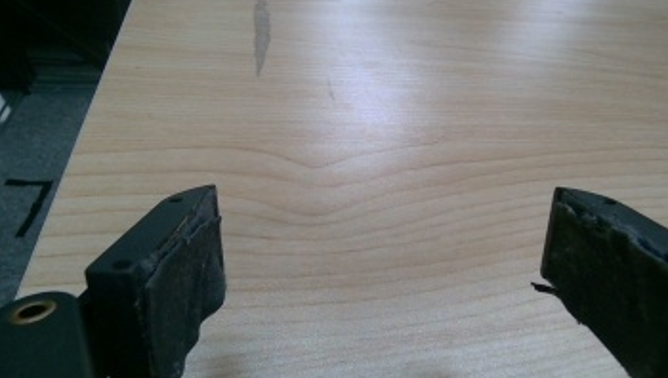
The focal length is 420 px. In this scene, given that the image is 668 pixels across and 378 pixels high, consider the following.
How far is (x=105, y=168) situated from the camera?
15.3 cm

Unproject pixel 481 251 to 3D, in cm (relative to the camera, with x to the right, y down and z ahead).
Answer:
(5.3, 2.2, 14.7)

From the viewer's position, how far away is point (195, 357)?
110 millimetres

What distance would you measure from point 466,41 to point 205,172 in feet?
0.620

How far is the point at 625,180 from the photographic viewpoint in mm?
185

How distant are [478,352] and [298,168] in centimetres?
9.2

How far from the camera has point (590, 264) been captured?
0.267 feet

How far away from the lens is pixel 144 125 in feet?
0.564

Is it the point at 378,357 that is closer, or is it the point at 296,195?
the point at 378,357

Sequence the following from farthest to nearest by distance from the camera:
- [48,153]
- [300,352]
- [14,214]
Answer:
[48,153] > [14,214] > [300,352]

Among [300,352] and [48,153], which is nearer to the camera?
[300,352]

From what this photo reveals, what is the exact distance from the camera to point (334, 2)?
276 mm

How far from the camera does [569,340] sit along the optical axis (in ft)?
0.414

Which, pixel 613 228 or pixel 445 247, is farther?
pixel 445 247

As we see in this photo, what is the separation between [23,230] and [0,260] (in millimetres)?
97

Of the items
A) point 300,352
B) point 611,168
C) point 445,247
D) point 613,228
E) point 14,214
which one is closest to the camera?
point 613,228

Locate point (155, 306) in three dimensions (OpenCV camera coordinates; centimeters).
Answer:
(-2.9, 1.9, 6.6)

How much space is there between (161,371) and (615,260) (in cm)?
8.3

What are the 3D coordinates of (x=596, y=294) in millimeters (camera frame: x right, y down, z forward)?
(52, 21, 80)

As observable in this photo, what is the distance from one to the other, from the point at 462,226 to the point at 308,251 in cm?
5.9

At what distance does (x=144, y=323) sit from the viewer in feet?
0.212

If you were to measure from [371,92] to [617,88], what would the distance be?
0.509 ft

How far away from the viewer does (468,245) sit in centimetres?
14.8
